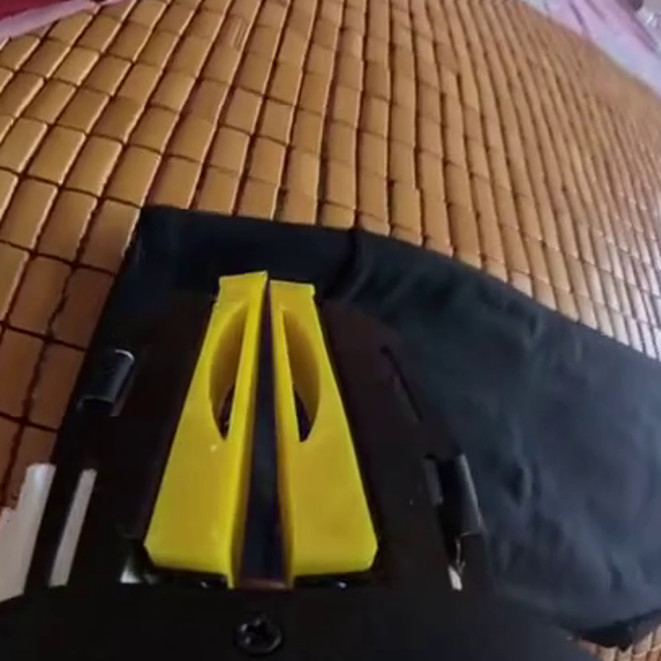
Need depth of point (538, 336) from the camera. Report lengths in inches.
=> Looks like 12 inches.
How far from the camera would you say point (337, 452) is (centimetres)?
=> About 8 centimetres from the camera.
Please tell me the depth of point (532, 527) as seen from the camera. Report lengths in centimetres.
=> Around 26 centimetres.
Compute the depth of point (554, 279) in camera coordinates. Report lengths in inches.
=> It's roughly 13 inches from the lens.
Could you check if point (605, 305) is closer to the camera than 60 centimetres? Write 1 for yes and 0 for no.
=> 1
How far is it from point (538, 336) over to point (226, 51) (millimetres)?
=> My estimate is 306 millimetres.
